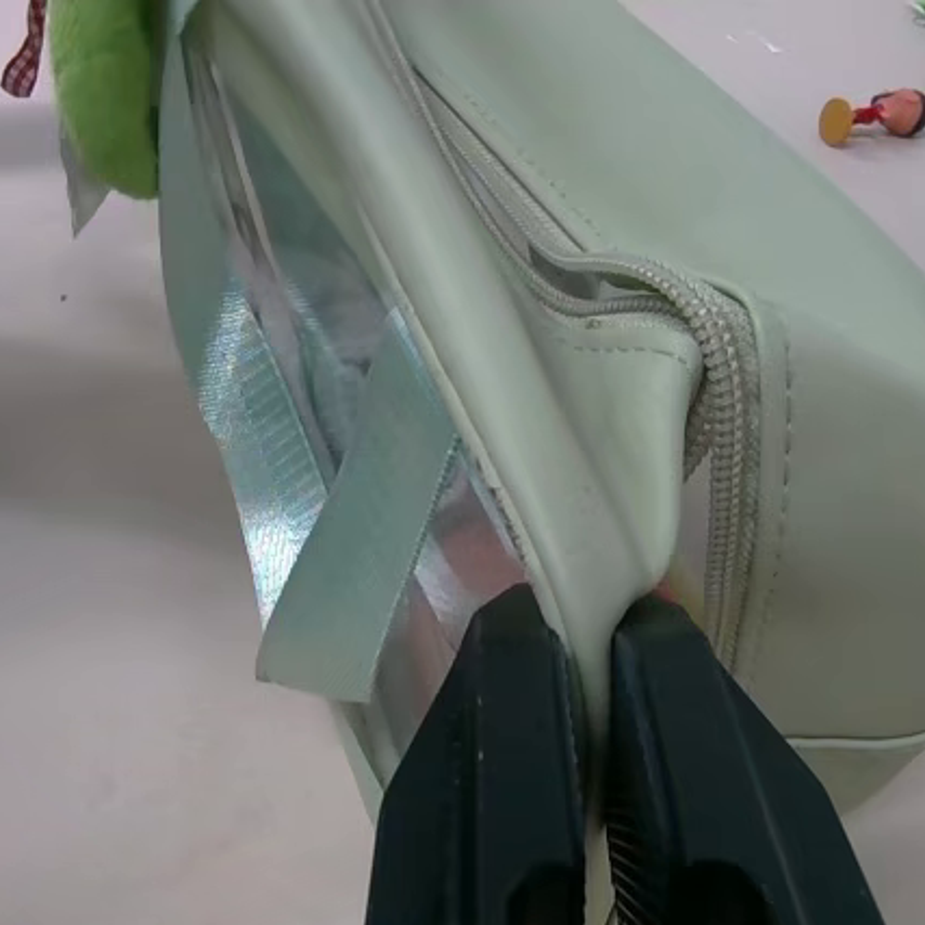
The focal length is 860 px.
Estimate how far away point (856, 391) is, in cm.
9.5
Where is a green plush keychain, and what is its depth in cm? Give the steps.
Location: (102, 42)
Edges: (59, 99), (157, 99)
Apparent size = 157 - 59 = 98 px
True size ~ 1.9 cm
Depth = focal length * true size / apparent size = 860 * 1.9 / 98 = 16.7 cm
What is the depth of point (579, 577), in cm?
8.1
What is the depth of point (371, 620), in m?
0.132
